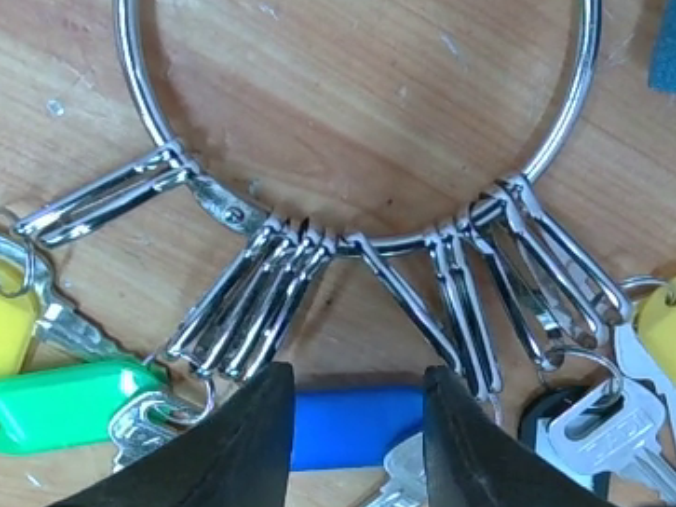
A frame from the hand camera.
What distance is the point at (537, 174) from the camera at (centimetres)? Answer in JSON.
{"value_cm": 13.6}
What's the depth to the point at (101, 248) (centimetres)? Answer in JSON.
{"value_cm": 15.2}
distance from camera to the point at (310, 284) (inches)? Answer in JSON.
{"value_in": 5.9}
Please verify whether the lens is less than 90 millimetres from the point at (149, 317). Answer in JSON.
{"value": false}
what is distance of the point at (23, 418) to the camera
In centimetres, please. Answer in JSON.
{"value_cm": 16.4}
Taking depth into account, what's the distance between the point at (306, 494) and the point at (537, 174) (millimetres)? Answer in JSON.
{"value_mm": 94}
